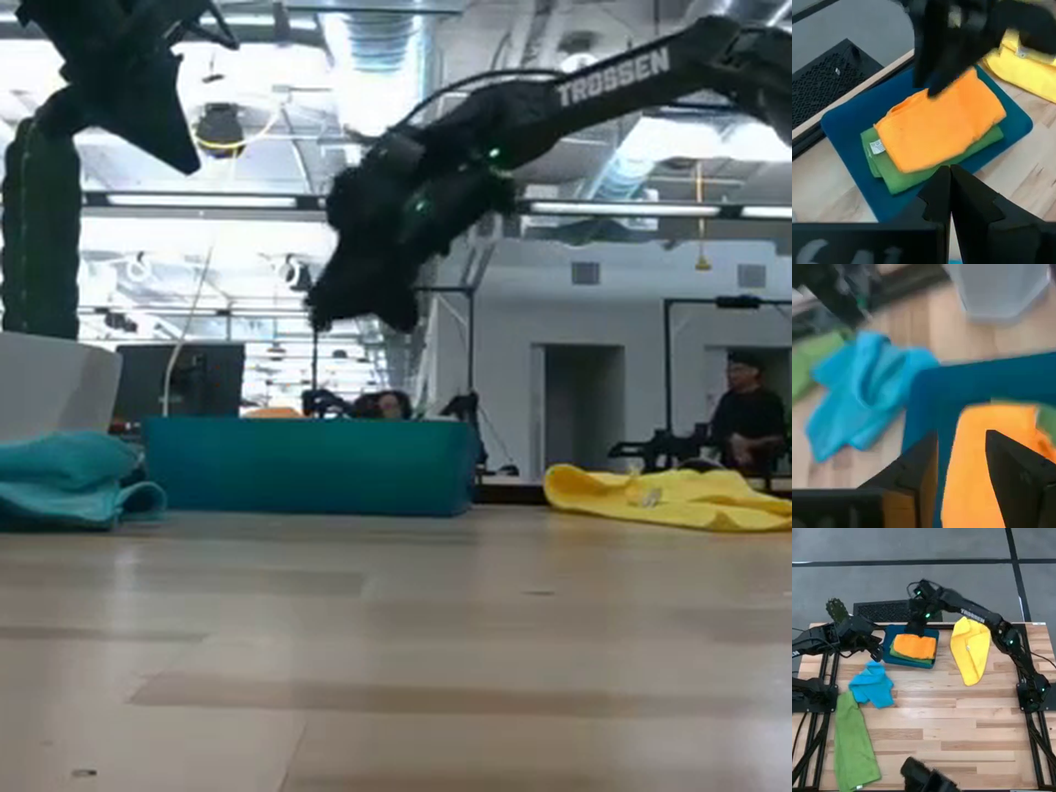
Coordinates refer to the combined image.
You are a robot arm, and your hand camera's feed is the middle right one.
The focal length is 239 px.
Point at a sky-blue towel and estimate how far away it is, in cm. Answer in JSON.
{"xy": [861, 392], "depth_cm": 32.4}
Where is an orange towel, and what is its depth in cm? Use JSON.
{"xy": [978, 462], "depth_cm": 21.1}
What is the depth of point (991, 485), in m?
0.20
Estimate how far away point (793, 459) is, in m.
0.38
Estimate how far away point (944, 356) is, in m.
0.35
